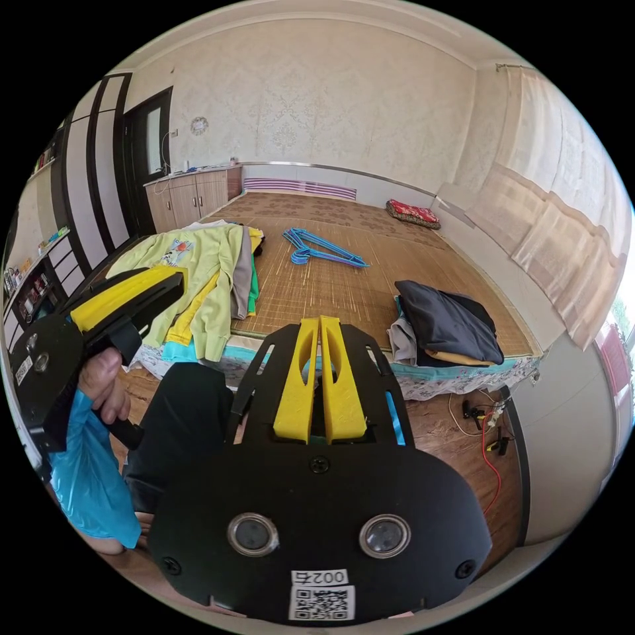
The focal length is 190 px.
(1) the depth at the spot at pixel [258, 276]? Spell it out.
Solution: seventy-four centimetres
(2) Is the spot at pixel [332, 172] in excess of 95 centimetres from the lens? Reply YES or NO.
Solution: YES
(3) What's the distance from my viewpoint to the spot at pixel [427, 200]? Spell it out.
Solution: one hundred ninety-nine centimetres
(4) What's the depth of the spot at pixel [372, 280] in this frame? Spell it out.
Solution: eighty-four centimetres
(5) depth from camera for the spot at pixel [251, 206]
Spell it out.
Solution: one hundred fifty-two centimetres
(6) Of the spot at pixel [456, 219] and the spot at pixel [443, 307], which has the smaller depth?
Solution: the spot at pixel [443, 307]
